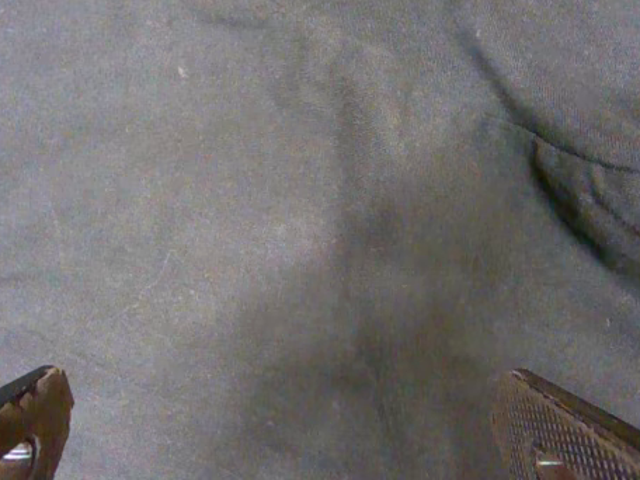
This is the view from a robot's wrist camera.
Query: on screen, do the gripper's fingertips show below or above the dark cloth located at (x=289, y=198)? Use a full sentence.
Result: The gripper's fingertips appear below the dark cloth located at (x=289, y=198) in the image.
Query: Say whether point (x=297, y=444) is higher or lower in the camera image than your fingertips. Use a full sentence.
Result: Point (x=297, y=444) is lower in the camera image.
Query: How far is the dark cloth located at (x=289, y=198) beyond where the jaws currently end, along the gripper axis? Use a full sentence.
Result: To be level with the dark cloth located at (x=289, y=198), the gripper must still advance 0.089 meters.
